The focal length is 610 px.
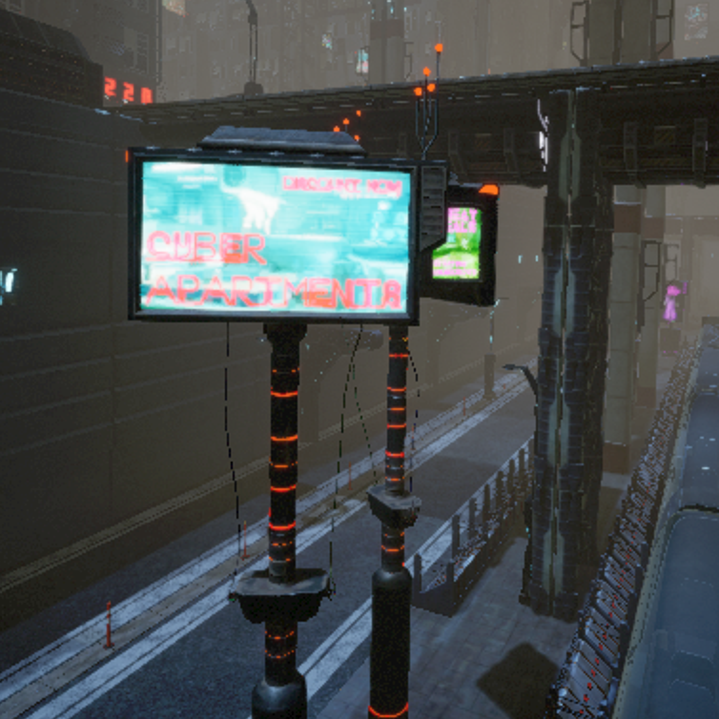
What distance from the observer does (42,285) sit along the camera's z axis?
17.1 metres

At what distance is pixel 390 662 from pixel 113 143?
1556 cm

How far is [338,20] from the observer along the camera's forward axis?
58834 millimetres

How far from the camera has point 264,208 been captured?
556 centimetres

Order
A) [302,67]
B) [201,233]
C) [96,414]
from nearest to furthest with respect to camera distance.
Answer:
[201,233], [96,414], [302,67]

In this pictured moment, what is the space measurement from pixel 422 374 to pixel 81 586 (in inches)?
916

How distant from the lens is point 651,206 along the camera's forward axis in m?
29.3

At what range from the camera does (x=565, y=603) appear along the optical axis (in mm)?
14266

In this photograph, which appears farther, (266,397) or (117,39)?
(117,39)

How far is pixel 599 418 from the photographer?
1569 cm

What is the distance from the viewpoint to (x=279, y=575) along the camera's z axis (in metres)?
6.77

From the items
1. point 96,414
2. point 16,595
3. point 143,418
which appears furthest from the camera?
point 143,418

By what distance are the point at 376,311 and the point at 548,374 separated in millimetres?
9006

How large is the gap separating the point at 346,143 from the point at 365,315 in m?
1.67

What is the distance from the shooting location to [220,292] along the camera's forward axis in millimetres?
5727

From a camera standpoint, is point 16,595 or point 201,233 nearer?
point 201,233

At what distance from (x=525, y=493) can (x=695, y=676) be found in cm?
1292

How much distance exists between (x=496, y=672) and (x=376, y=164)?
11338 mm

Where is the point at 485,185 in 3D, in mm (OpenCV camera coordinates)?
(1554, -2138, 7131)

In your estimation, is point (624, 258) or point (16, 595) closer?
point (16, 595)

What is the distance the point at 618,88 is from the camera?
11.2 m

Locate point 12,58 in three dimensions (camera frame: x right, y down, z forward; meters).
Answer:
(-8.57, -7.64, 15.89)

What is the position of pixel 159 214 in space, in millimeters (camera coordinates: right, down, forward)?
(-1733, -1319, 5614)
